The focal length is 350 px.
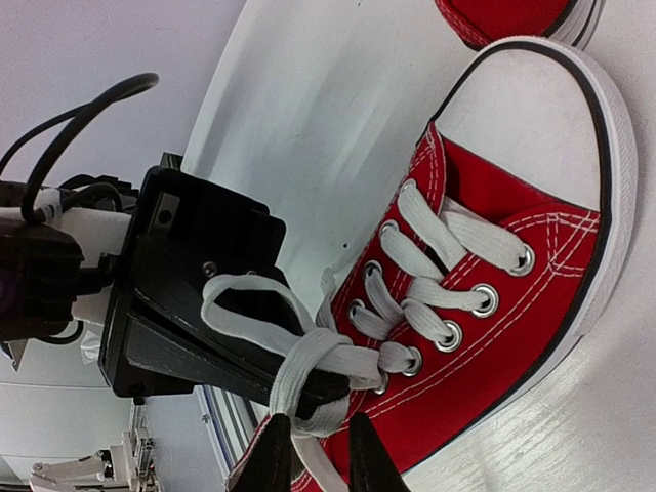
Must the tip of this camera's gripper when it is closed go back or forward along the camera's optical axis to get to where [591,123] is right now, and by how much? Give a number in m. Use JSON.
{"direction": "back", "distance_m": 0.021}

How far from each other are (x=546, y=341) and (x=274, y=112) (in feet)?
0.977

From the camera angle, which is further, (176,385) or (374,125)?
(374,125)

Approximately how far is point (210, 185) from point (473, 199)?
10.3 cm

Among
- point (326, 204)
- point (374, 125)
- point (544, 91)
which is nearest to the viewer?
point (544, 91)

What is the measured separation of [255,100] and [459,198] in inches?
12.21

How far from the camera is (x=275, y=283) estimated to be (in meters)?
0.132

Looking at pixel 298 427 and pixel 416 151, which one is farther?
pixel 416 151

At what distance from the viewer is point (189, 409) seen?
0.422m

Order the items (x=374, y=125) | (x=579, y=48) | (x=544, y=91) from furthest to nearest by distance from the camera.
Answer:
(x=374, y=125) → (x=579, y=48) → (x=544, y=91)

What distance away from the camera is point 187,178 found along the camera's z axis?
13.8 cm

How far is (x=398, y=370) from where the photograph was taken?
0.109 metres

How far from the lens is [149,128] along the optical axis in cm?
55.4

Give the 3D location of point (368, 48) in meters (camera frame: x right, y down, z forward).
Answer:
(0.033, -0.136, 0.215)

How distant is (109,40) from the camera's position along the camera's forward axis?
422 mm

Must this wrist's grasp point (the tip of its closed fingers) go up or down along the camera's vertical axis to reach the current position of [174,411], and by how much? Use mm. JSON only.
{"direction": "down", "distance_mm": 207}

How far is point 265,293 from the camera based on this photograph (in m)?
0.130

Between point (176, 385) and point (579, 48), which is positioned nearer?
point (579, 48)

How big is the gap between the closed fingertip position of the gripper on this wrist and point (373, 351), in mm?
28

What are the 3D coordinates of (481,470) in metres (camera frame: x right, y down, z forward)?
(0.072, 0.100, 0.125)

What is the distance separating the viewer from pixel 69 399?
4.443ft

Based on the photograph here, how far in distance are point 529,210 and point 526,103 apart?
0.105 feet

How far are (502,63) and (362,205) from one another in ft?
0.415

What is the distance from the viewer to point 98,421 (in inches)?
56.45

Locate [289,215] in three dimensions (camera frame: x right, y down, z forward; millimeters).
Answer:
(-24, -24, 273)

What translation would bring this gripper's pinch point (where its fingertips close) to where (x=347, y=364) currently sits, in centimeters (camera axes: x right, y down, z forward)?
(0.6, -1.6, 0.9)

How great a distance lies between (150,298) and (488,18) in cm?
15.4
